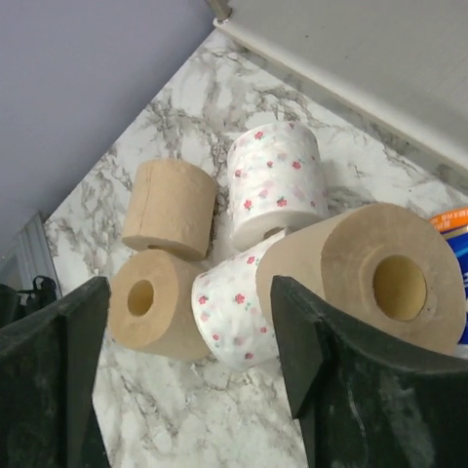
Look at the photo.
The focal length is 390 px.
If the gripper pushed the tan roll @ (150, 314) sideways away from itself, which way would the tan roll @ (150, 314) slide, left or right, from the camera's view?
left
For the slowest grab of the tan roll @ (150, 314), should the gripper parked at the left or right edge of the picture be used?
right
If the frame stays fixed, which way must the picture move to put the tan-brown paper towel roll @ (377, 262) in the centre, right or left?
left
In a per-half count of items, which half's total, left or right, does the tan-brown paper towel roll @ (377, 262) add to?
right
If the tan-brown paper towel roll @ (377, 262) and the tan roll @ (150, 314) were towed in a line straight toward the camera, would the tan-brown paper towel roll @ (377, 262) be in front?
yes
